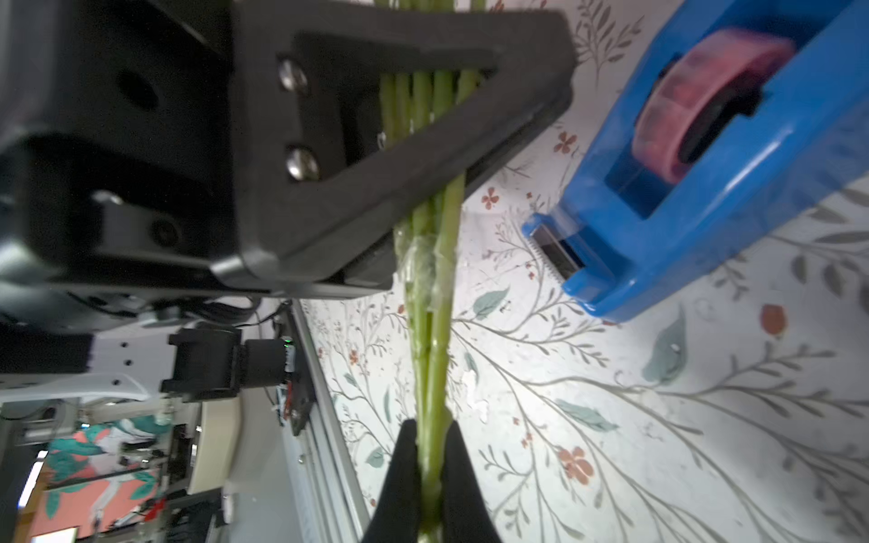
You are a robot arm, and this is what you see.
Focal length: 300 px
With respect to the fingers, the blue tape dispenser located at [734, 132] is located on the right.
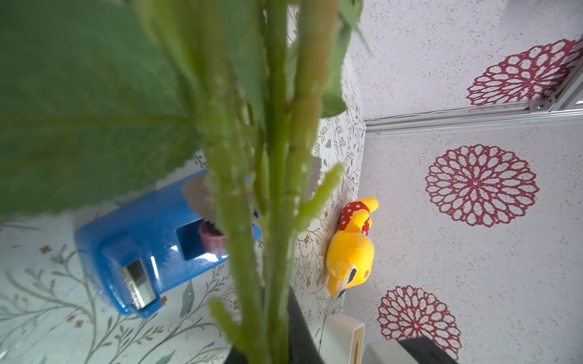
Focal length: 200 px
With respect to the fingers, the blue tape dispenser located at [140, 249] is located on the left.
